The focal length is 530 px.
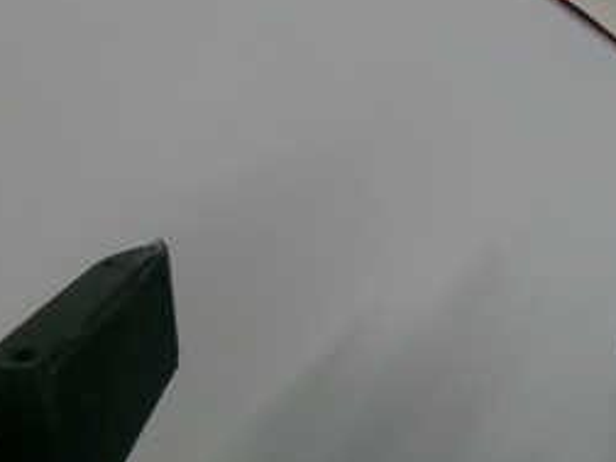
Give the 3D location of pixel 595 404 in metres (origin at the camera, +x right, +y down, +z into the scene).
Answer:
(0.070, 0.042, 0.123)

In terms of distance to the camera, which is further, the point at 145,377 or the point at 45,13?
the point at 45,13

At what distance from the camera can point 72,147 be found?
20.3 centimetres

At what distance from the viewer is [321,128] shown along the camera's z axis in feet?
0.613

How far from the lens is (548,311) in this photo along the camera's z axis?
137 mm

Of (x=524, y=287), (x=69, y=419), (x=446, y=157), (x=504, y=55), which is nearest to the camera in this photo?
(x=69, y=419)

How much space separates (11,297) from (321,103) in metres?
0.120

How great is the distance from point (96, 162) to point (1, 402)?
0.479 feet

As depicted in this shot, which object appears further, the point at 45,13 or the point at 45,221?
the point at 45,13

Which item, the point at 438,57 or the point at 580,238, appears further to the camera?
the point at 438,57

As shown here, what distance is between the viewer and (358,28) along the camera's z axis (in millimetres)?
212

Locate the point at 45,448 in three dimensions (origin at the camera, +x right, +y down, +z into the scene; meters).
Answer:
(-0.031, 0.026, 0.064)

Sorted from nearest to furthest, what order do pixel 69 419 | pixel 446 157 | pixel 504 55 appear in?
pixel 69 419
pixel 446 157
pixel 504 55

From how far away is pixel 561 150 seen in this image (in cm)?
16.4

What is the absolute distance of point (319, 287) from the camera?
0.154 meters

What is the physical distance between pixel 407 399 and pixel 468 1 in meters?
0.161

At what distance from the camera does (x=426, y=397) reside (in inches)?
5.19

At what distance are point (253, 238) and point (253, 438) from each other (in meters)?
0.060

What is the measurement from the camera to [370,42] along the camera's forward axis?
206 mm

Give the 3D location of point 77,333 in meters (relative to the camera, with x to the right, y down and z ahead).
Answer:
(-0.029, 0.013, 0.069)

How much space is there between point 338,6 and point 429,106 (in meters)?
0.069

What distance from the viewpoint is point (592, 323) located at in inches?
5.26

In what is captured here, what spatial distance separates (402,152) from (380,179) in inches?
0.52
